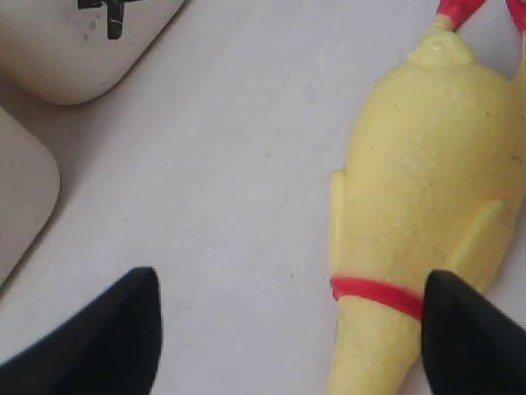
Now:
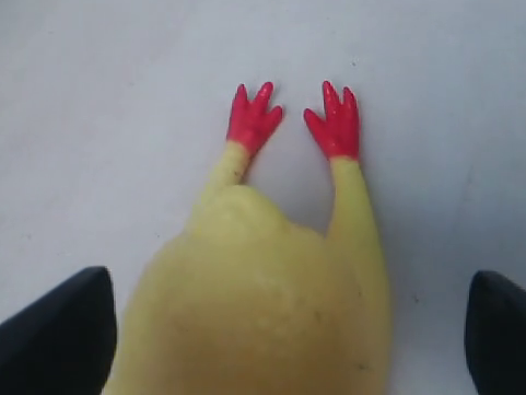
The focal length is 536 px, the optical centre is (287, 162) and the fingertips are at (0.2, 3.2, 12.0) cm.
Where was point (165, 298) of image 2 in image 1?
[388, 93]
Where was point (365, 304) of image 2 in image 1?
out of view
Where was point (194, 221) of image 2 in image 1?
[410, 53]
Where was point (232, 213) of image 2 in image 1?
[437, 47]
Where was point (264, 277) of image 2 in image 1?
[455, 87]
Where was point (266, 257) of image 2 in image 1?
[458, 76]
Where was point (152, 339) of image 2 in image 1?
[378, 115]
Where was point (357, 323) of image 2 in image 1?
[516, 131]
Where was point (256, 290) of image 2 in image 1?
[448, 93]
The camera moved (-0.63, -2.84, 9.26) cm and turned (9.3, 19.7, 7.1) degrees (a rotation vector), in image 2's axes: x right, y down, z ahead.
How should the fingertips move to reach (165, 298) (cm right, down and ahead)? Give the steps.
In image 1: (388, 93)
Lens distortion: small
Corrected for the turn = (388, 93) rotated by (-9.3, -19.7, -7.1) degrees = (198, 181)
Parallax in y = 181 - 298 = -117 px
Pixels from centre = 181 - 162 = 19 px
Depth = (focal length * move down - pixels from centre * move ahead) / parallax = (536 * (-2.84) - 19 * 9.26) / (-117) = (-1522.24 - 175.94) / (-117) = -1698.18 / (-117) = 14.5 cm
Right of the camera = (x - centre x) * depth / focal length = (165 - 287) * 14.5 / 536 = -3.3 cm
Down from the camera = (y - centre y) * depth / focal length = (298 - 162) * 14.5 / 536 = 3.7 cm
From the fingertips = (right, down, depth) - fingertips = (-3.3, 3.7, 14.5) - (0.2, 3.2, 12.0) = (-3.5, 0.5, 2.5) cm
Between the fingers? no
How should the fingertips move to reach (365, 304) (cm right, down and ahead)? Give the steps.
In image 1: out of view, so can't triangulate
Depth by eye: about 17.5 cm
Right of the camera = (x - centre x) * depth / focal length = (365 - 287) * 17.5 / 536 = 2.5 cm
Down from the camera = (y - centre y) * depth / focal length = (304 - 162) * 17.5 / 536 = 4.6 cm
From the fingertips = (right, down, depth) - fingertips = (2.5, 4.6, 17.5) - (0.2, 3.2, 12.0) = (2.3, 1.4, 5.5) cm
Between the fingers? no
